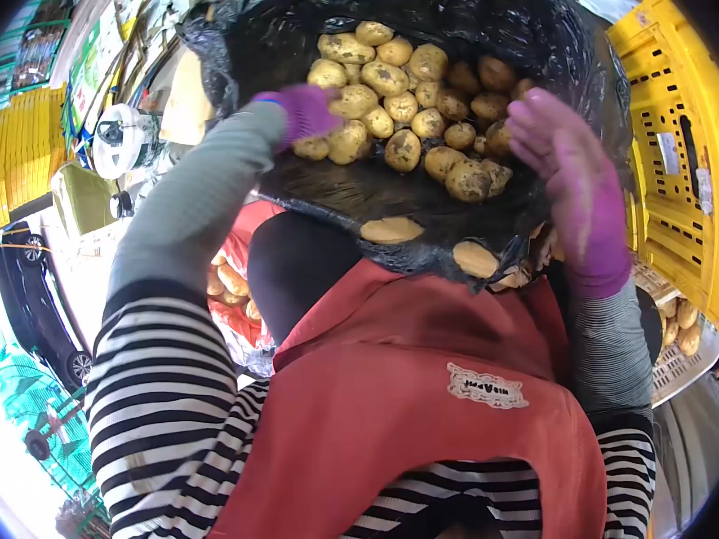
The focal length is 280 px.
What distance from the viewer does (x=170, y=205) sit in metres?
0.192

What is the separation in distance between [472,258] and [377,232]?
113mm

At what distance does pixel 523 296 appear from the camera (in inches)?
14.00

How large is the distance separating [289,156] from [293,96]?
0.247m

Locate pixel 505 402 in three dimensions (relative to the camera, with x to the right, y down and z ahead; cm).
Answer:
(9.7, 8.6, 14.7)

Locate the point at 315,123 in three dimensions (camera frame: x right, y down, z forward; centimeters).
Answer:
(-5.1, -17.2, 28.8)

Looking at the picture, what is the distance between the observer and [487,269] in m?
0.299

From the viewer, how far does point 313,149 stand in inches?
18.68

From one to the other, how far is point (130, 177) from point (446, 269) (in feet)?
4.266

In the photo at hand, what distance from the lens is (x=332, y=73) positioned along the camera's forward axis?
1.538ft

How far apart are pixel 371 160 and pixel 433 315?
44.8 centimetres

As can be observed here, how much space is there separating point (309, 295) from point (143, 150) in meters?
0.851

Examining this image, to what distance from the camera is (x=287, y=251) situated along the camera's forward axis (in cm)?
33.8

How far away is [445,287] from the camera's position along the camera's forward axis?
0.349 m

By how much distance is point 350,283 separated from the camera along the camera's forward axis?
12.36 inches

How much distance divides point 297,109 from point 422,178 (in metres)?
0.393

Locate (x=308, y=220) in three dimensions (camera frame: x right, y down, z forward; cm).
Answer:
(-6.4, -6.2, 34.1)

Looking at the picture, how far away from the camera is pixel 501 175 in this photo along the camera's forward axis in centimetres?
47.4
